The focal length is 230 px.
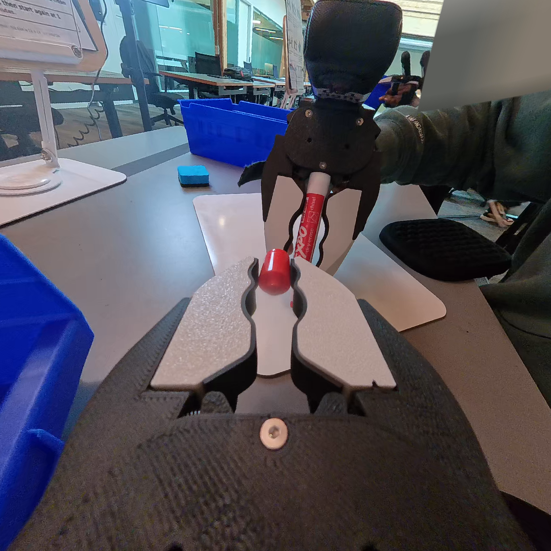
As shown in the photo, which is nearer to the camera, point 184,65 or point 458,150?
point 458,150

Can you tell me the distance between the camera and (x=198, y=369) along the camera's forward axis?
0.220 feet

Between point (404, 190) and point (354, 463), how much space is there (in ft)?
2.030

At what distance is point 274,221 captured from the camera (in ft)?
0.654

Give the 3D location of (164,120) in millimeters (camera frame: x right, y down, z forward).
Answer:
(-1728, -2416, 3601)

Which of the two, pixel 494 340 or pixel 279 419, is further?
pixel 494 340

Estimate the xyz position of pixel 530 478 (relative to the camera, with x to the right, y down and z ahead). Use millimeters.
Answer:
(160, 127, 145)

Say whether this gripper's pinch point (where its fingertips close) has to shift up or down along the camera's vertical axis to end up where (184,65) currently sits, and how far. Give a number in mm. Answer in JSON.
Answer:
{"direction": "up", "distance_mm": 4337}

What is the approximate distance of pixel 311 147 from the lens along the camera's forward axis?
0.188 metres

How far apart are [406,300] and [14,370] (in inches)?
12.84

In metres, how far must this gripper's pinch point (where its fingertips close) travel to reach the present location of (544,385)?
0.252

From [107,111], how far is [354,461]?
263.1 centimetres

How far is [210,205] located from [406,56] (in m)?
1.115

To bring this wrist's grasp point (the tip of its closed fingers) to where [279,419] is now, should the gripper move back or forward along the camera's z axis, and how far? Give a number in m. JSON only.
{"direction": "back", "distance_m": 0.092}

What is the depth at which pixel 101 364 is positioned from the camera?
0.165 metres

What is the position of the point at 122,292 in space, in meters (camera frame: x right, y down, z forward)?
(-0.143, 0.015, 0.216)

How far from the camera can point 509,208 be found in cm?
262.1

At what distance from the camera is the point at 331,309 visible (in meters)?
0.090

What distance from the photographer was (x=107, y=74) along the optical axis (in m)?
1.704

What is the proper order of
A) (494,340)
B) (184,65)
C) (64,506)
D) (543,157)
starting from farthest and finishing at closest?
(184,65) > (543,157) > (494,340) > (64,506)

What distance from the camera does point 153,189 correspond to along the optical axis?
0.385 m

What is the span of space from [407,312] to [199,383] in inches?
9.32

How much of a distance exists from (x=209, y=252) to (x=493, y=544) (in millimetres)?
273

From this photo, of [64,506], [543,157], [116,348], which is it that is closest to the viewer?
[64,506]

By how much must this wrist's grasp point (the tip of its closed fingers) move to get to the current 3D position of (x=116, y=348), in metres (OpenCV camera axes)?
(-0.120, 0.064, 0.030)

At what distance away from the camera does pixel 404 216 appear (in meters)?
0.428

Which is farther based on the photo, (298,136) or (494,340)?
(494,340)
